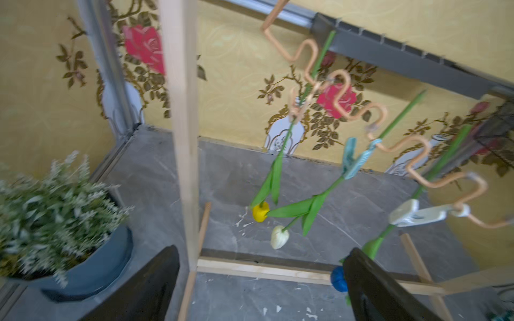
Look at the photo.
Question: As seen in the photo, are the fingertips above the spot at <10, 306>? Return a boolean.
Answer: true

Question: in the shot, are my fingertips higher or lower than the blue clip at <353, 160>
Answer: lower

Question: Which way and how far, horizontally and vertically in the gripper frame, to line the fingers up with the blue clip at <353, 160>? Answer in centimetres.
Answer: right 12.7cm / down 2.6cm

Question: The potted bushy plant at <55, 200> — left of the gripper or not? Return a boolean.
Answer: true

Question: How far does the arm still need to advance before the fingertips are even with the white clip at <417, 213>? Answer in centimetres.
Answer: about 9.6cm

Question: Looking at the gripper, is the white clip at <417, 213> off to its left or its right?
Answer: right

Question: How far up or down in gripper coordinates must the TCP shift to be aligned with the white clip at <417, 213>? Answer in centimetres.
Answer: down 6.4cm

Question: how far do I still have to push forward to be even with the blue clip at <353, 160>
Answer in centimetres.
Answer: about 14.8cm

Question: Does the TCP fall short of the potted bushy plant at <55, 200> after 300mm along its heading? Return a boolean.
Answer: false

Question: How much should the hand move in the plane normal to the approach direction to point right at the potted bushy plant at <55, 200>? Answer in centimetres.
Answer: left 26.7cm / down 6.8cm

